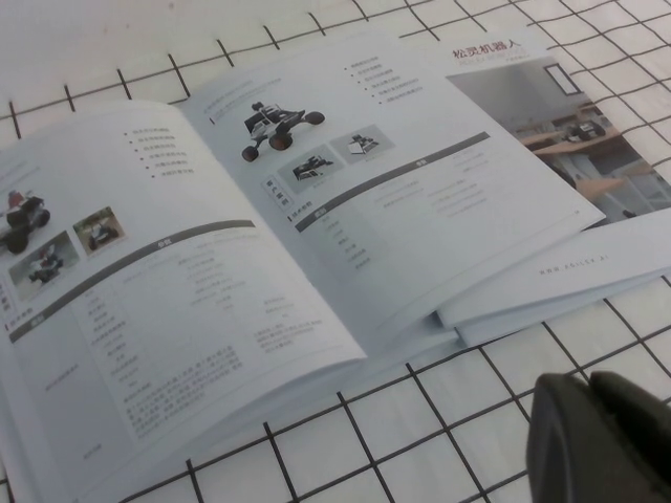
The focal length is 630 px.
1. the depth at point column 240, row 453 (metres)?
0.375 metres
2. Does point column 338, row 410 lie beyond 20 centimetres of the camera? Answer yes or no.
yes
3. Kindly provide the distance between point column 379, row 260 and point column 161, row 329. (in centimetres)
15.0 centimetres
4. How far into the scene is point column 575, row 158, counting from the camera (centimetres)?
50.3 centimetres
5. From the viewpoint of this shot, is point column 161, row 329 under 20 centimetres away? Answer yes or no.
no
